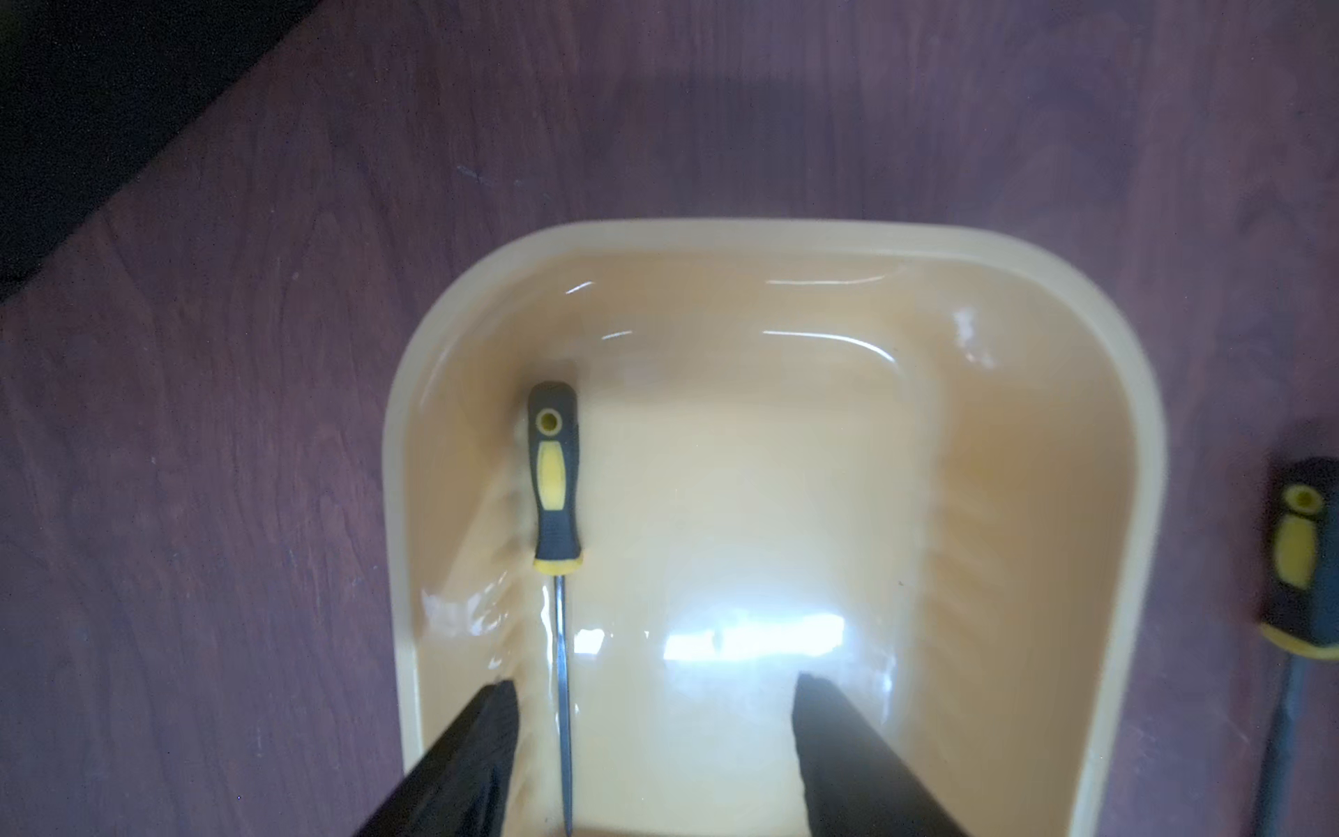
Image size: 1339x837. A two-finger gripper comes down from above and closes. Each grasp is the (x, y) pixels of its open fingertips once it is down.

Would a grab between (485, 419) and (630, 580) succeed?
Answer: No

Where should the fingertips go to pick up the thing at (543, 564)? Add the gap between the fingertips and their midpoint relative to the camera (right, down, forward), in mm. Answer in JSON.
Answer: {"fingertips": [[540, 341], [577, 594]], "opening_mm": 87, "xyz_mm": [-36, 15, 166]}

